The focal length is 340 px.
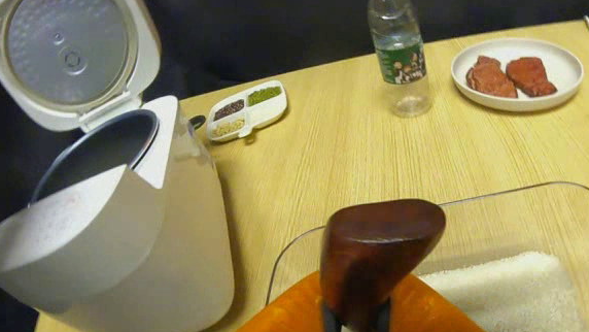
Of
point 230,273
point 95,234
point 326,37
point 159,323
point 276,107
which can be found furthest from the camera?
point 326,37

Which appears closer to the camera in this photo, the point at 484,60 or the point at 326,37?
the point at 484,60

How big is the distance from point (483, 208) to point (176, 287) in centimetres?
27.9

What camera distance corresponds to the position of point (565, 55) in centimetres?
35.3

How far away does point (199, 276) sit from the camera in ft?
0.814

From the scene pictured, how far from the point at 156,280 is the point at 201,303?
0.177ft

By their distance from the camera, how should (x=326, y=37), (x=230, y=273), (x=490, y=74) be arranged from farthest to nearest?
(x=326, y=37)
(x=490, y=74)
(x=230, y=273)

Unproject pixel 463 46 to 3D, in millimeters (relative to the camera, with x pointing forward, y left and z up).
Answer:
(530, -317, 252)

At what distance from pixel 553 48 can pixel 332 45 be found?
486 millimetres

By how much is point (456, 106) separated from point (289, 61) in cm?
48.2

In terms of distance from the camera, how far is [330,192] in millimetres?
382

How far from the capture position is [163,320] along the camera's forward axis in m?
0.230

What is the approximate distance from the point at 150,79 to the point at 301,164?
23.5cm

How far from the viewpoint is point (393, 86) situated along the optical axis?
405 millimetres

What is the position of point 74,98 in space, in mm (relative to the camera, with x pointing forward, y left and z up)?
(371, 306, 87)

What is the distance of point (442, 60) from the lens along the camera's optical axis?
52.0cm

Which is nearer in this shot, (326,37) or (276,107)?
(276,107)

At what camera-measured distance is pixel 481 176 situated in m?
0.307

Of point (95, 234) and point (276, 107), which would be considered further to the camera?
point (276, 107)

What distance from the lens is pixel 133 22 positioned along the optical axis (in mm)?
326

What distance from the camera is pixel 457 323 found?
0.298 ft

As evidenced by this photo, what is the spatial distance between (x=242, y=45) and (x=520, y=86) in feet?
2.095

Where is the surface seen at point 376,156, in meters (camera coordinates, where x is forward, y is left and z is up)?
(0.398, -0.100, 0.013)
